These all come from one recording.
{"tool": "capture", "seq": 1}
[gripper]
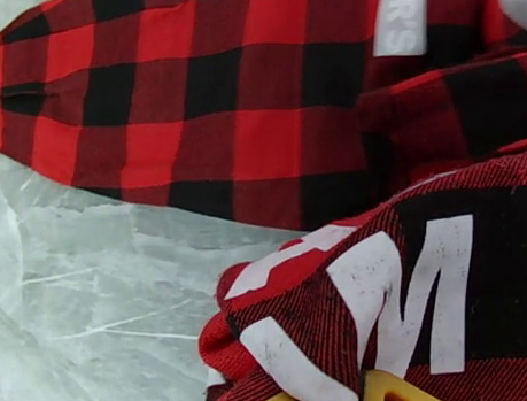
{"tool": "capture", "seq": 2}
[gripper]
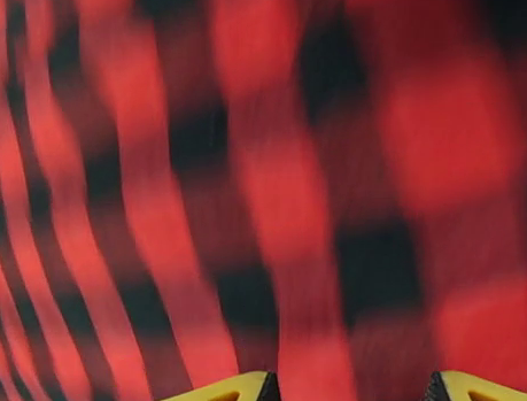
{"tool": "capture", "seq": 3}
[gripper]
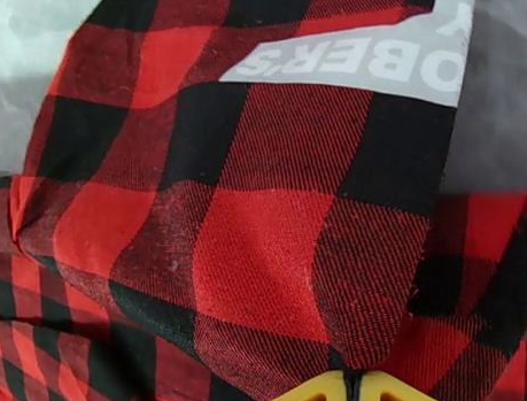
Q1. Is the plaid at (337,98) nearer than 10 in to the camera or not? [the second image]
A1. Yes.

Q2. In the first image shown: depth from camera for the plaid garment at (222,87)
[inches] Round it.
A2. ~10 in.

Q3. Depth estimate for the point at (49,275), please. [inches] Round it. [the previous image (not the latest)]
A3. ~13 in.

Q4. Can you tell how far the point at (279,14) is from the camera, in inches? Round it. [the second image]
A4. ~7 in.

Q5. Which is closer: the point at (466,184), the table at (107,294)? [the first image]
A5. The point at (466,184).

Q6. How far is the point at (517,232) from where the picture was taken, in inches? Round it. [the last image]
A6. ~6 in.

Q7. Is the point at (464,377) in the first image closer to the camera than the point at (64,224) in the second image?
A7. Yes.

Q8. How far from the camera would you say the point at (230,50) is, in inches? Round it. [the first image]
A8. ~11 in.

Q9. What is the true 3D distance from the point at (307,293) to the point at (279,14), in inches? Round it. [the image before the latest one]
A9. ~5 in.

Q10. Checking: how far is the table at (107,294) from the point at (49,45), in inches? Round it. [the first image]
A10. ~7 in.

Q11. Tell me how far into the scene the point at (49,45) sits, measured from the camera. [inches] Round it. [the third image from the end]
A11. ~11 in.

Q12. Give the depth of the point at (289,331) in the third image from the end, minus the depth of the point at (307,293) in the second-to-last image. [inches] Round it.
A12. -5 in.

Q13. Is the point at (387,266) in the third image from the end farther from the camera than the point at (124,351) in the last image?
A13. No.

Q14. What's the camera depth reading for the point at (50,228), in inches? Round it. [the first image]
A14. ~11 in.

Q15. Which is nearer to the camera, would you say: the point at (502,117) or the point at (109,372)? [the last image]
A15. The point at (502,117).

